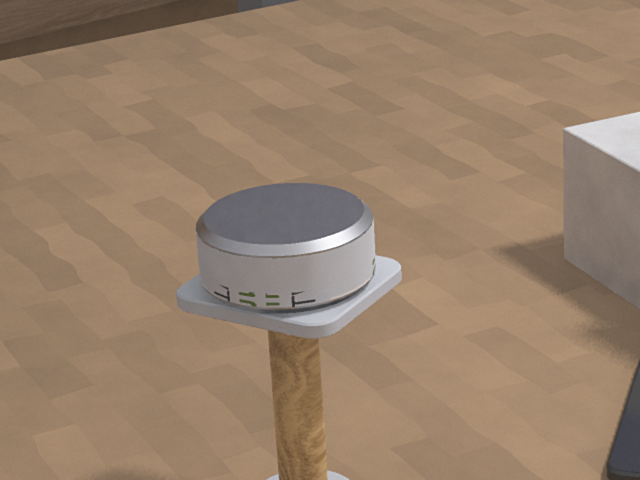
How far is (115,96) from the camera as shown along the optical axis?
1.591 metres

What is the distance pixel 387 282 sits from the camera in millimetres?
901

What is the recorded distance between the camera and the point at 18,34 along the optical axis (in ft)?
13.484

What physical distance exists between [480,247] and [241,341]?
199 millimetres

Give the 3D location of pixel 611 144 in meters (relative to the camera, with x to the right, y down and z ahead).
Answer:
(0.181, -0.059, 1.159)

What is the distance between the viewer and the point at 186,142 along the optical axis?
147.5cm

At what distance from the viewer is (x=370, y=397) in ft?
3.499

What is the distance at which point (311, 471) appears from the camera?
93.8 cm

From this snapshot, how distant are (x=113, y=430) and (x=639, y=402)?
0.959ft

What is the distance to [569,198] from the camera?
1204 millimetres

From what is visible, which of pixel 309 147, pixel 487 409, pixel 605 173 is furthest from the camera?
pixel 309 147

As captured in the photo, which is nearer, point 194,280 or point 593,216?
point 194,280

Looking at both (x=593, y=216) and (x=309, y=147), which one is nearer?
(x=593, y=216)

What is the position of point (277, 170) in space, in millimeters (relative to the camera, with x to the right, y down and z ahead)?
(-32, -52, 1407)

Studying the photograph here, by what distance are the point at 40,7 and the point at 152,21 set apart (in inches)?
9.84

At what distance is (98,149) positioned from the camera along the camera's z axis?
1.472 m

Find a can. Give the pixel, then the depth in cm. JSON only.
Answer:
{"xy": [286, 247], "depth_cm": 85.7}

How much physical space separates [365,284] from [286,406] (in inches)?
3.22
